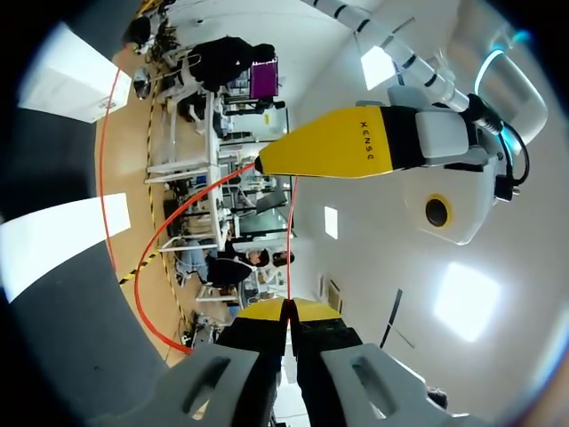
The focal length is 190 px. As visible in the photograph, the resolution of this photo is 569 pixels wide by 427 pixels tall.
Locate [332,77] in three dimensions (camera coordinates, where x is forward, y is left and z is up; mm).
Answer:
(2844, -834, 2725)

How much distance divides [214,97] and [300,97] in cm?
408.5

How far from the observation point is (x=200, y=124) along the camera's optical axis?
3.126 m

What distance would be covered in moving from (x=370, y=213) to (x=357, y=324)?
1.978 meters

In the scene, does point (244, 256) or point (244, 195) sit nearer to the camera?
point (244, 256)

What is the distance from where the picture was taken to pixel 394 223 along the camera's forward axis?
1.941 meters

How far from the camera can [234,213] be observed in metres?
2.105

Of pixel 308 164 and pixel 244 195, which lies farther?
pixel 244 195

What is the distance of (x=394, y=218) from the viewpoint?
1935 millimetres

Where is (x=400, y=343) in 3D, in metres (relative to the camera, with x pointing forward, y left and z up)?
(1.661, -1.409, -1.595)

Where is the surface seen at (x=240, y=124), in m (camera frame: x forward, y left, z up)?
(5.237, 1.526, 2.904)

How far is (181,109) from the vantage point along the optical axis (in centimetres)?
220.5

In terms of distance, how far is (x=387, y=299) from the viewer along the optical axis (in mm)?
2055

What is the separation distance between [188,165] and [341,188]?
249.8 cm

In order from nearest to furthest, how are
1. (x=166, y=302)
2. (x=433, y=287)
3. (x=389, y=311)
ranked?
(x=433, y=287), (x=166, y=302), (x=389, y=311)

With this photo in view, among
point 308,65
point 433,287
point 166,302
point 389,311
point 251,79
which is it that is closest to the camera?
point 433,287

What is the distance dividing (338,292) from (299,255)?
1678mm

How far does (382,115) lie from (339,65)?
3.731 meters

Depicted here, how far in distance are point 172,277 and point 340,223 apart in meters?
2.861

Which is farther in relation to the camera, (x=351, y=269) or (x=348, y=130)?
(x=351, y=269)

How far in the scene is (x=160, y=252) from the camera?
1666mm

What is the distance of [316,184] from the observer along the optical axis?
4430 mm

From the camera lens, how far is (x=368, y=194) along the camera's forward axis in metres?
2.421
